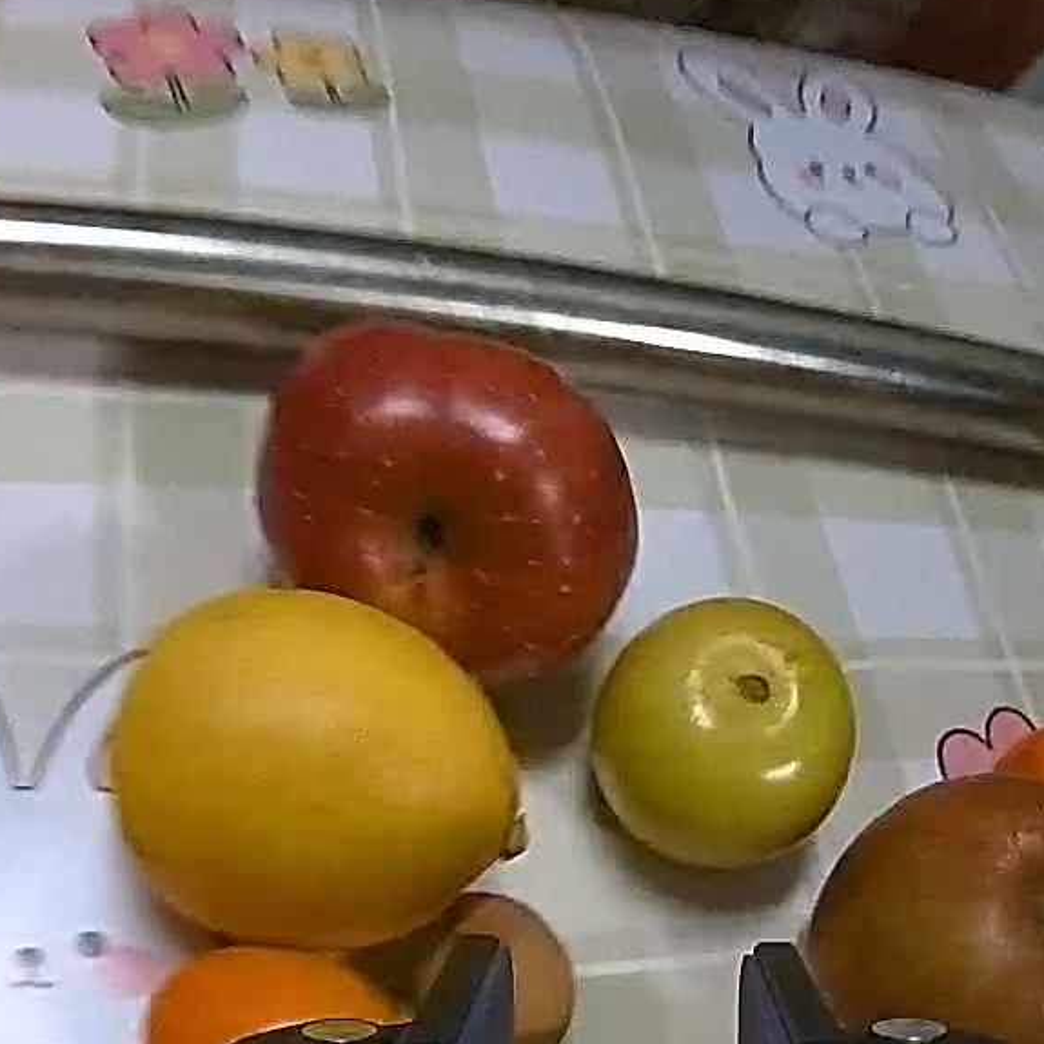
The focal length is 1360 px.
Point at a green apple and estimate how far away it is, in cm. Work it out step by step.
Position in the image: (723, 727)
Endpoints: (689, 868), (756, 600)
Size in pixels = sqrt((756 - 689)^2 + (868 - 600)^2) = 276 px
True size: about 4.8 cm
Depth = focal length * true size / size in pixels = 1360 * 4.8 / 276 = 23.7 cm
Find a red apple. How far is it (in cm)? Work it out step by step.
Position in the image: (447, 494)
Endpoints: (272, 401), (628, 582)
Size in pixels = sqrt((628 - 272)^2 + (582 - 401)^2) = 399 px
True size: about 6.7 cm
Depth = focal length * true size / size in pixels = 1360 * 6.7 / 399 = 22.8 cm
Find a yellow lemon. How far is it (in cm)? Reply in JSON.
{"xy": [309, 785], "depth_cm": 18.3}
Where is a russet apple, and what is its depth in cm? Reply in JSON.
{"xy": [988, 923], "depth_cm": 20.5}
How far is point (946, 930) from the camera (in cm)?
20.7
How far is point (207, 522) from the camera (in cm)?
25.2
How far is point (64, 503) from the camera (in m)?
0.242
